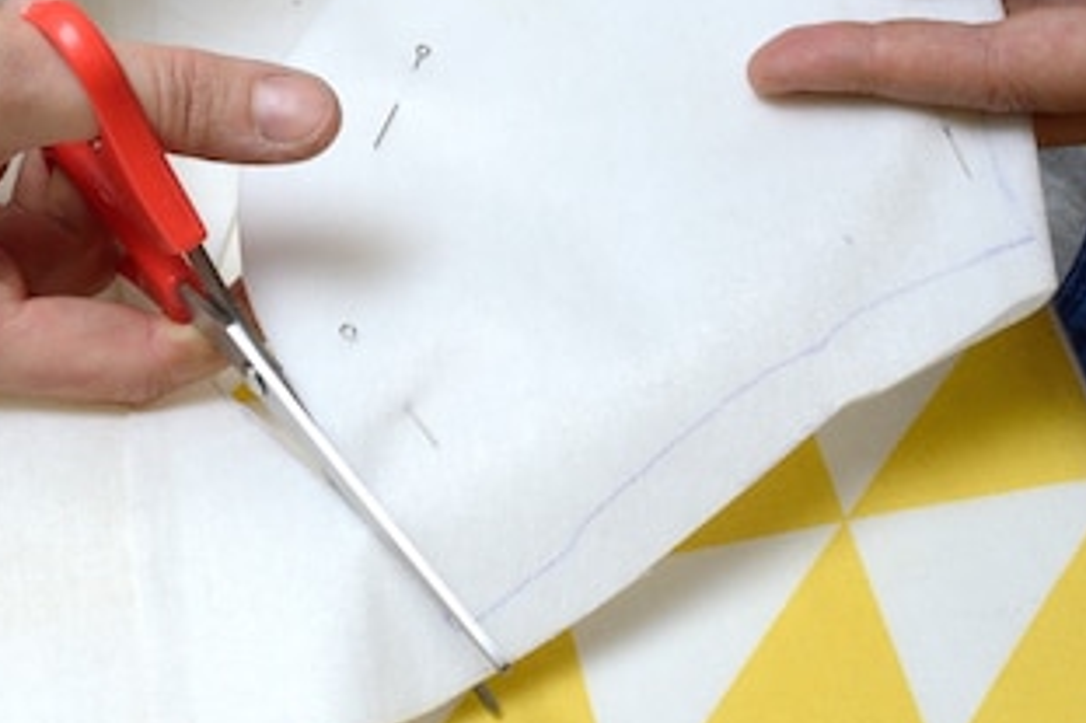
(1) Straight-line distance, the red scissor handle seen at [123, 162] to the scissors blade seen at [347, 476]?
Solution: Approximately 9.2 cm.
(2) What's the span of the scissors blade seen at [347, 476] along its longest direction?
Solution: About 11.1 cm, I think.
